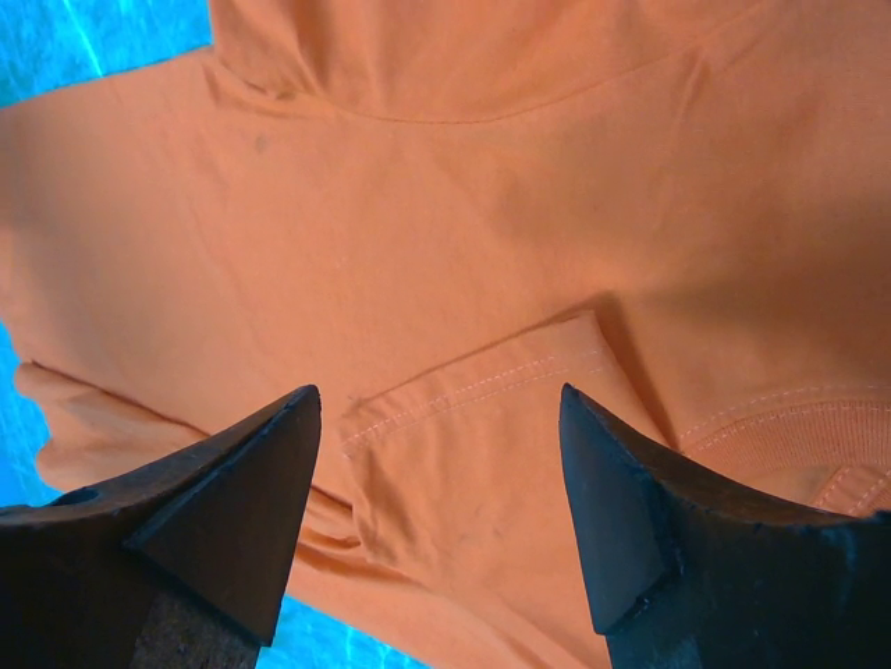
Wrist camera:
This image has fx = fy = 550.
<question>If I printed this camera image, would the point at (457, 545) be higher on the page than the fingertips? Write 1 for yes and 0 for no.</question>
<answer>0</answer>
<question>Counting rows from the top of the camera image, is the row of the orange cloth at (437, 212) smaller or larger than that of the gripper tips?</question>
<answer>smaller</answer>
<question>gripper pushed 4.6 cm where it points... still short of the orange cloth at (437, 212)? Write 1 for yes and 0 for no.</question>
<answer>1</answer>
